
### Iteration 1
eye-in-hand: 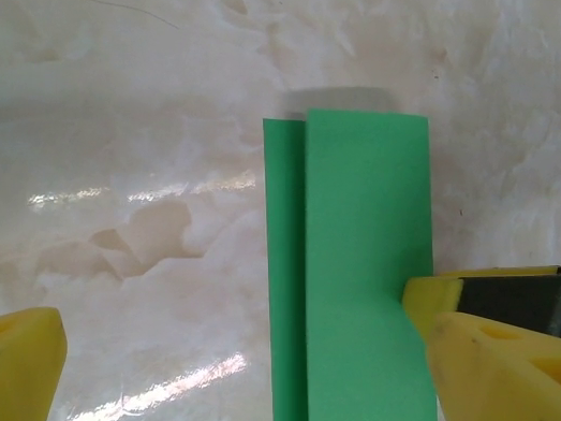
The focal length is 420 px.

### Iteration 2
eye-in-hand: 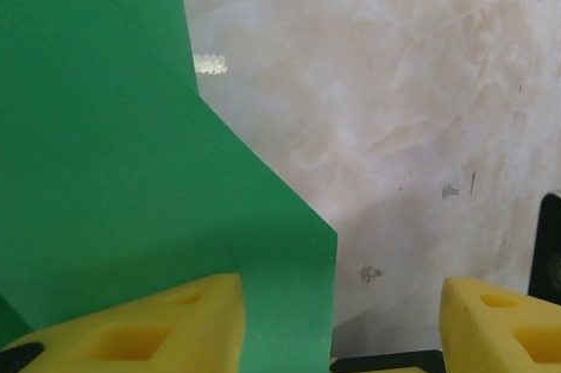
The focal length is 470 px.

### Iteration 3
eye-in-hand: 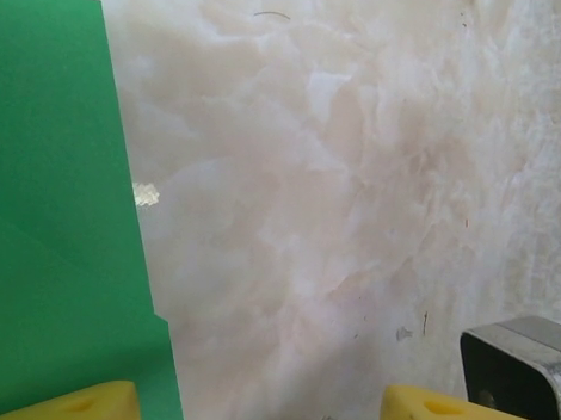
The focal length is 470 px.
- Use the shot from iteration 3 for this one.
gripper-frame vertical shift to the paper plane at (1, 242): 3.7 cm up
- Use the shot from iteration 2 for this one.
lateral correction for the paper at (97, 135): left
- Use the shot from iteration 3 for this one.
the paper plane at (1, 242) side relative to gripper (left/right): left
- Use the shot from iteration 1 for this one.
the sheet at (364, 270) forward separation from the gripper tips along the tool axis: 9.3 cm
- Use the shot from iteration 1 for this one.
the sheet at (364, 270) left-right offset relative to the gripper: 5.6 cm right
